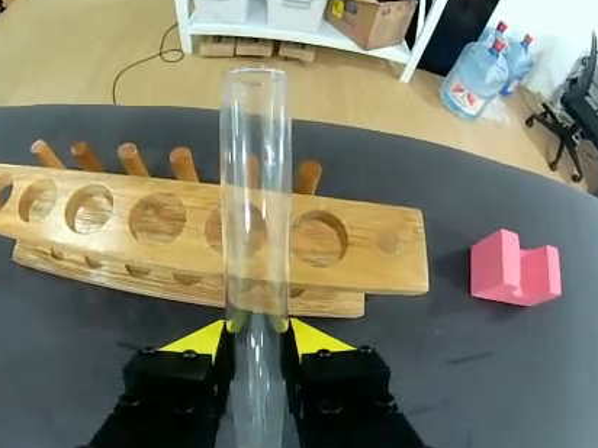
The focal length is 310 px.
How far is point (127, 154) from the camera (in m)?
0.132
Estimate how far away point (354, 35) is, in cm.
121.3
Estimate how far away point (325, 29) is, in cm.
126.8
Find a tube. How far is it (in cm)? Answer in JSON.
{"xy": [253, 113], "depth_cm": 8.9}
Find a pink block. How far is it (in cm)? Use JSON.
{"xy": [508, 273], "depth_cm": 15.8}
